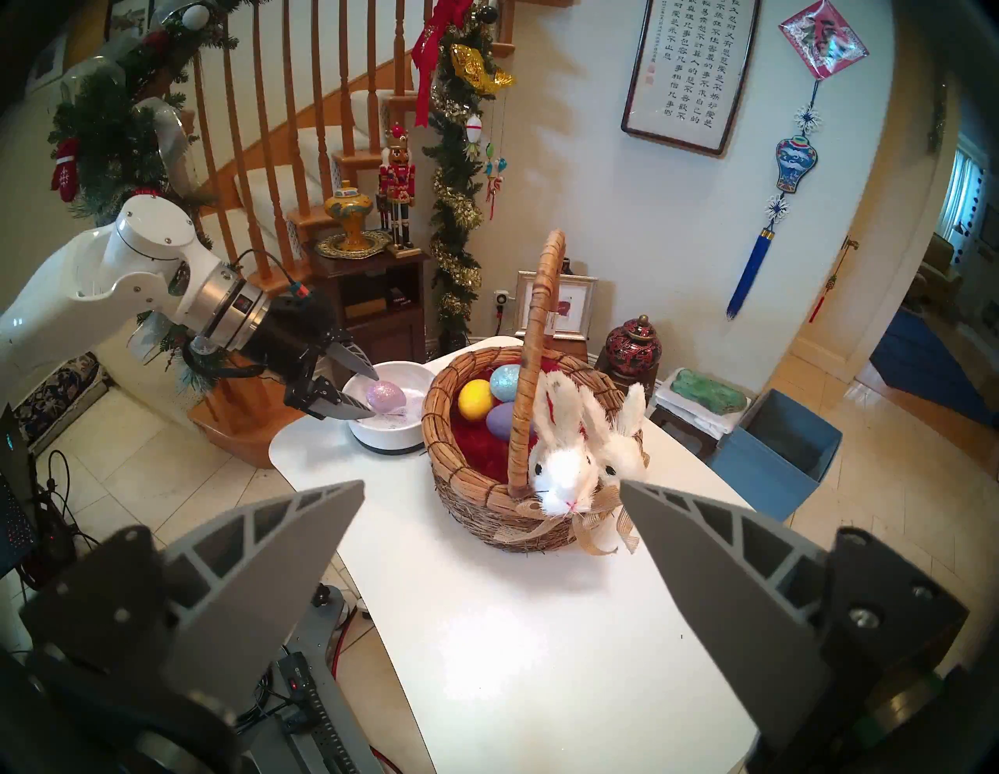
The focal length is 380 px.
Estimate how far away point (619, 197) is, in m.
1.367
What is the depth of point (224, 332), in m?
0.358
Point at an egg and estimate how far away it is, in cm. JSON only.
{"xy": [385, 396], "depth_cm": 49.3}
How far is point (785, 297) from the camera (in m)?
1.211
